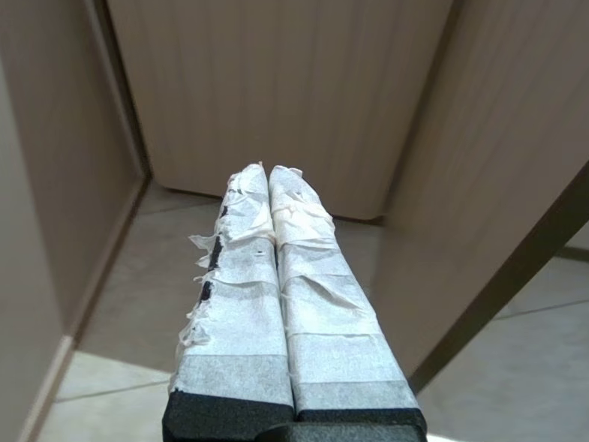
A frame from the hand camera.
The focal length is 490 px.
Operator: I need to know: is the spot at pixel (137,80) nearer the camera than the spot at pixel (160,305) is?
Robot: yes
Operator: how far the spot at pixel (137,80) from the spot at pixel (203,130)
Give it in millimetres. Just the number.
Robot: 131
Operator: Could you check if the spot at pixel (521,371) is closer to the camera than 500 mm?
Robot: no
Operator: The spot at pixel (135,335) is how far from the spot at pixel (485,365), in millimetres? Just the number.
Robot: 572
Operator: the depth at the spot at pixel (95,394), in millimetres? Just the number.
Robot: 737
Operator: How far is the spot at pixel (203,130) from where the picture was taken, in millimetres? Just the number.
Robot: 776
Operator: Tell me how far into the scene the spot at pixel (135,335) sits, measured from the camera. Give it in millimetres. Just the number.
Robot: 799
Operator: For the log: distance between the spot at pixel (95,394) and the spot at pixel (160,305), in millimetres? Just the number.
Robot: 177
